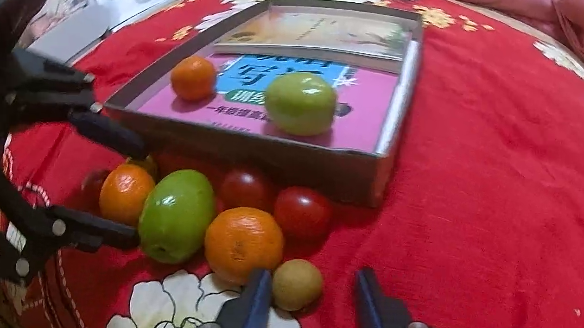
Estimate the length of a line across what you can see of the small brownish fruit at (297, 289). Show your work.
Real span ≈ 2.3 cm
Edges: (297, 259), (297, 312)
Apparent span = 312 - 259 = 53 px
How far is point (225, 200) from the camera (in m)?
0.149
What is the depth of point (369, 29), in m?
0.292
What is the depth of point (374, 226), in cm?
14.1
